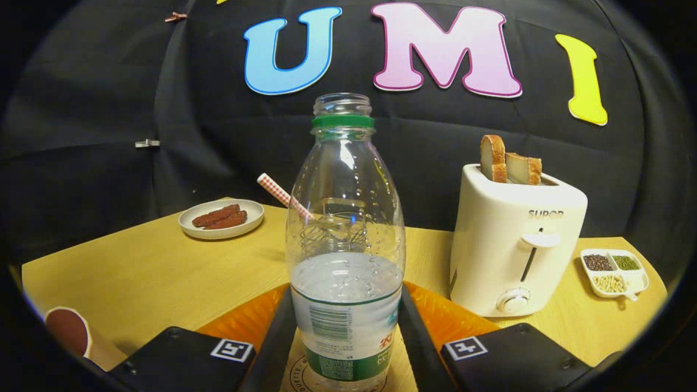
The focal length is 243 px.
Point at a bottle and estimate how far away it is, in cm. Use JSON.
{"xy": [346, 246], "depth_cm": 9.8}
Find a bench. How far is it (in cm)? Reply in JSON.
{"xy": [165, 268], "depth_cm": 28.6}
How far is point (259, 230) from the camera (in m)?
0.46
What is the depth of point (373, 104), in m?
0.52
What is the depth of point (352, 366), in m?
0.10
